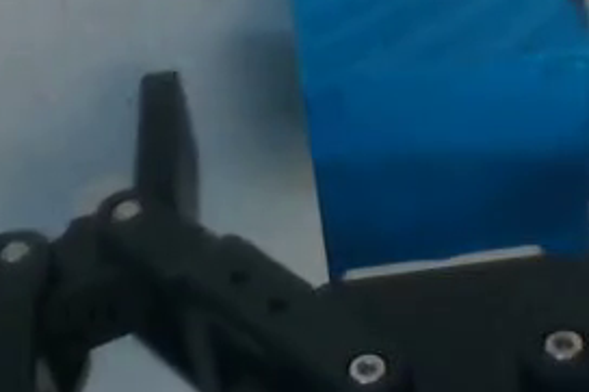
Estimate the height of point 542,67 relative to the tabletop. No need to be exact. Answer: Its height is 0.05 m.
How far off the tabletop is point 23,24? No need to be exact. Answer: Its height is 0.00 m.
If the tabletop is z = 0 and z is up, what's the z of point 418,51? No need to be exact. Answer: Its height is 0.04 m.
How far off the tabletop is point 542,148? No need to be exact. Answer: Its height is 0.05 m.
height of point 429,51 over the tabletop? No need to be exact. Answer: Its height is 0.04 m.
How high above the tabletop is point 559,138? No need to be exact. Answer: Its height is 0.05 m.
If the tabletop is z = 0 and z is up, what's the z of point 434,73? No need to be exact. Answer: Its height is 0.05 m.
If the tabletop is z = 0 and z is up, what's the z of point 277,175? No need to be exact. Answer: Its height is 0.00 m.
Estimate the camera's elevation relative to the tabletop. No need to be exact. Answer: The camera is at 0.22 m.
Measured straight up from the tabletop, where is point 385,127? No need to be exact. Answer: It's 0.05 m up.
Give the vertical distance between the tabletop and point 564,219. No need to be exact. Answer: It's 0.05 m up.
